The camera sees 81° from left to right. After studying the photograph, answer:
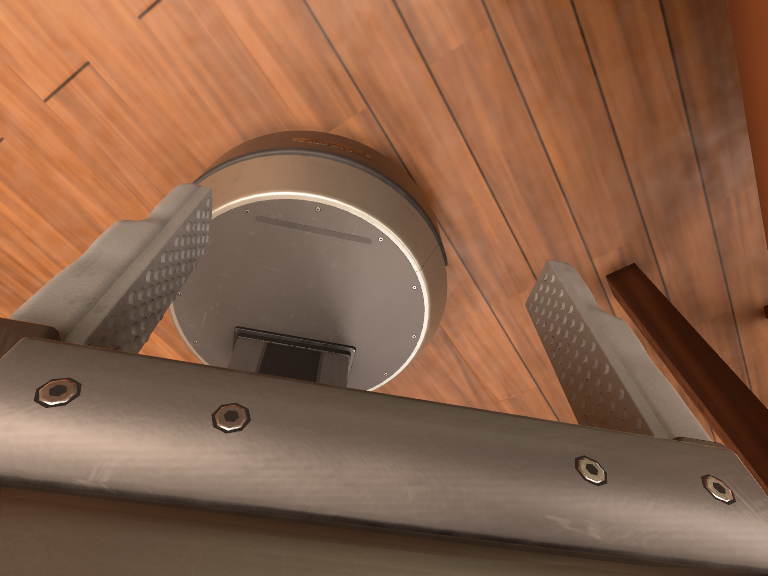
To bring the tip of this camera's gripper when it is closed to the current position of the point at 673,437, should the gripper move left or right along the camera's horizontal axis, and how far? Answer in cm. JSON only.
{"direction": "right", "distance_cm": 6.0}

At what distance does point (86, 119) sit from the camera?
2.891 ft

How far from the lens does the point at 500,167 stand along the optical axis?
93.8cm

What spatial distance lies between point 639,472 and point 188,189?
5.08 inches

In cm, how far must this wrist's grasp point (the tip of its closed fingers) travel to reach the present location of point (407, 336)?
71.7

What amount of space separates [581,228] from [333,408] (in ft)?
3.498

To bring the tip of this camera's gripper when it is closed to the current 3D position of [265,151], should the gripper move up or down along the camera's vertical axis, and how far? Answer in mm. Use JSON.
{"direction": "up", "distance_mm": 211}

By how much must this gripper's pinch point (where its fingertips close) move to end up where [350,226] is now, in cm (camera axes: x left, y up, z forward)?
(5.3, 8.7, 57.9)

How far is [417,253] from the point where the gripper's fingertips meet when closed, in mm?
626

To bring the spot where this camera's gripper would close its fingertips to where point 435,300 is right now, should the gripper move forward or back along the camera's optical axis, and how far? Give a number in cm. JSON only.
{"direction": "forward", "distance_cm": 68.7}

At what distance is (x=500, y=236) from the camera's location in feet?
3.371

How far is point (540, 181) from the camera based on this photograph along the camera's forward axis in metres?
0.955

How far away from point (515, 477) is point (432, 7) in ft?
2.901

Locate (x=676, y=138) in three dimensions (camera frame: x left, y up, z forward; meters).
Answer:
(-0.587, 0.300, 0.906)

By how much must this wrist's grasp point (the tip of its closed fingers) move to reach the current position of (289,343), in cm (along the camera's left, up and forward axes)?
(17.7, -11.7, 69.7)

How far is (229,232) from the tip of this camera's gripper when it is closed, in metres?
0.640

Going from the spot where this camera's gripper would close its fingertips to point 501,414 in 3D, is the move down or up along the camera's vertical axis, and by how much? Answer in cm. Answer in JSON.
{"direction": "down", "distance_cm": 3.2}

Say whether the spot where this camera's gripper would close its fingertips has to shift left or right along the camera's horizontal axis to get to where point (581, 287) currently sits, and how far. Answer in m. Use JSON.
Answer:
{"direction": "right", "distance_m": 0.062}

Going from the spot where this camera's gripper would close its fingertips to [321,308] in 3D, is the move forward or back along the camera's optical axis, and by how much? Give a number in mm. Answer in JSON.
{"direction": "forward", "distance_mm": 670}

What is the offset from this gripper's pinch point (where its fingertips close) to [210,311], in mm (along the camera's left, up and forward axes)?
(316, -55, 673)
